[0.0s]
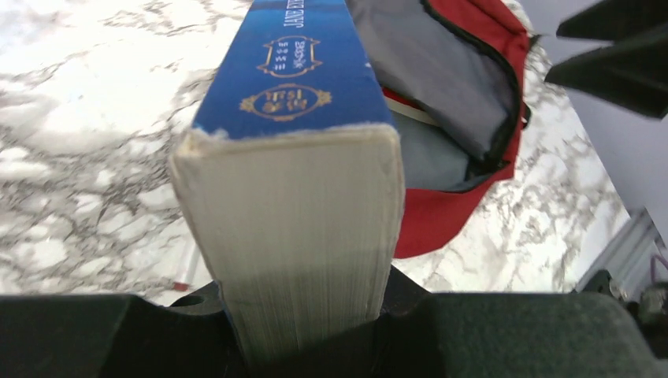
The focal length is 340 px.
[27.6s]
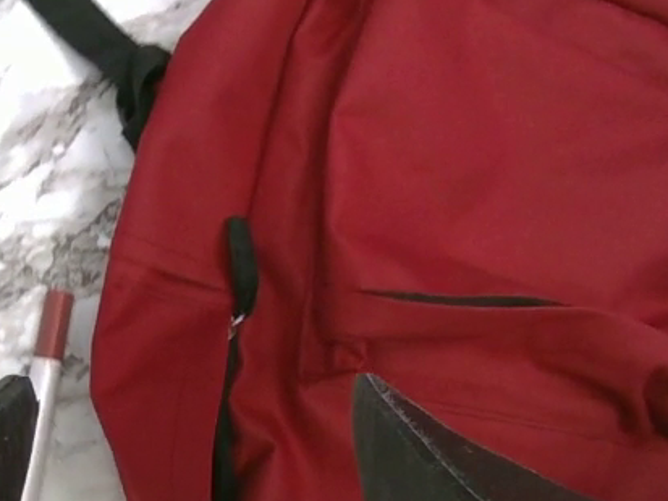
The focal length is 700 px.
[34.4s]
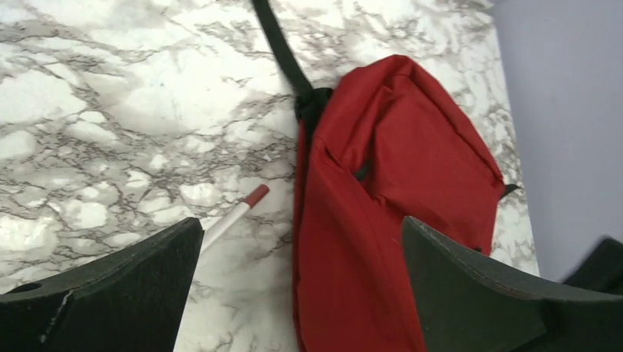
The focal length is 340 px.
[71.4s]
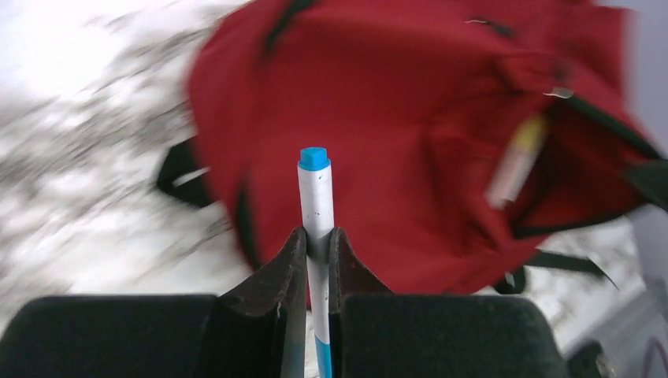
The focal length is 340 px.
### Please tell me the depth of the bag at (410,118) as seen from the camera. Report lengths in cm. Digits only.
29.7

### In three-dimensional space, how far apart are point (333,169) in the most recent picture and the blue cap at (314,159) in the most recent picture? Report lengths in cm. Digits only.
14.5

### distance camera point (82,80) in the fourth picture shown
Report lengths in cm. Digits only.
24.9

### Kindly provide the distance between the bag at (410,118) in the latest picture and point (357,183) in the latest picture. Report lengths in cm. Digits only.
7.5

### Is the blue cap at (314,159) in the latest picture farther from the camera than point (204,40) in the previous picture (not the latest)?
No.

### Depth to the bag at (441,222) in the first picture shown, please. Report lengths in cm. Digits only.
38.1

